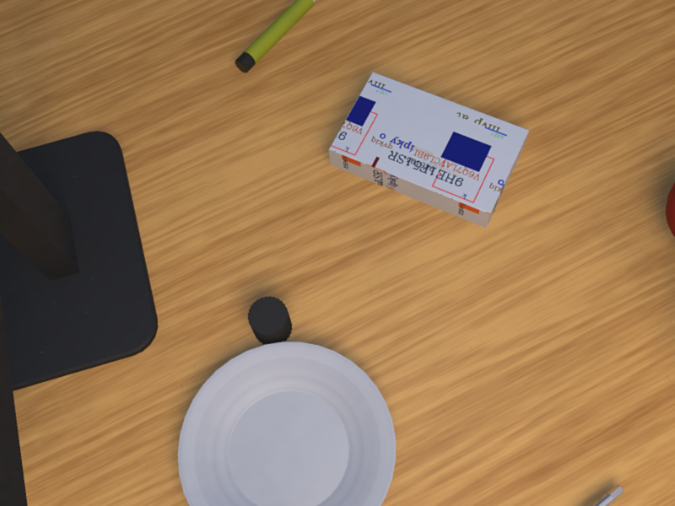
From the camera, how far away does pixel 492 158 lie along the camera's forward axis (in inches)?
26.74

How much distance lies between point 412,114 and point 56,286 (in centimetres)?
33.7

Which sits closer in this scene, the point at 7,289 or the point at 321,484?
the point at 321,484

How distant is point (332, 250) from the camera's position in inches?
26.97

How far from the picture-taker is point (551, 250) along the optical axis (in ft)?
2.211

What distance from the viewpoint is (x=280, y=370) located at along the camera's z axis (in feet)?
2.079

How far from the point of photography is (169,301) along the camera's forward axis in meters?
0.675

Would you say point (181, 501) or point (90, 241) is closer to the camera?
point (181, 501)

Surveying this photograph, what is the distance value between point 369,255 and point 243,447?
0.189 metres

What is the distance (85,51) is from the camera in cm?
78.3

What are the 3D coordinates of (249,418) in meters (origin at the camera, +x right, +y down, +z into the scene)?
(-0.069, 0.129, 0.627)

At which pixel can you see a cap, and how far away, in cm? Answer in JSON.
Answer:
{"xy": [270, 320], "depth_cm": 62.9}

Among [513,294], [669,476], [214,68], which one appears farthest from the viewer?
[214,68]

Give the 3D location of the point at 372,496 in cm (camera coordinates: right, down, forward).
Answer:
(2.6, 17.8, 58.7)

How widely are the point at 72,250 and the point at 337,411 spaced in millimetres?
261

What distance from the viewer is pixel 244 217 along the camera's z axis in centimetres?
70.2

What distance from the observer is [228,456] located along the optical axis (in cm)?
61.6

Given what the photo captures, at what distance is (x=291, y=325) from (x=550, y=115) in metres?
0.303
